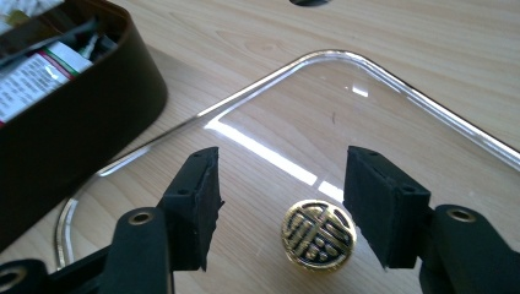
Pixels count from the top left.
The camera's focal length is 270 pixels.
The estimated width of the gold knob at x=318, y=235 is 4.0 cm.
